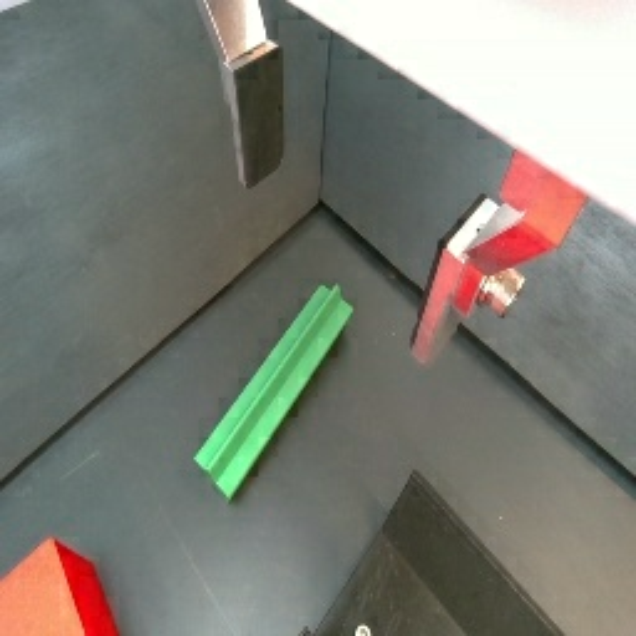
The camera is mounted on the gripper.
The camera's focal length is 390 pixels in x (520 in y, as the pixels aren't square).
Note to self: check how much farther point <60, 197> is from the camera than point <267, 160>. In cm, please. Write numbers in words.
fifteen centimetres
I'd like the distance from the camera to point <403, 167>. In cm, please. Write numbers in words.
thirty-six centimetres
Compute the norm of the vector from point <465, 376> to point <150, 478>. In cm, please. Write numbers in words.
twenty-six centimetres
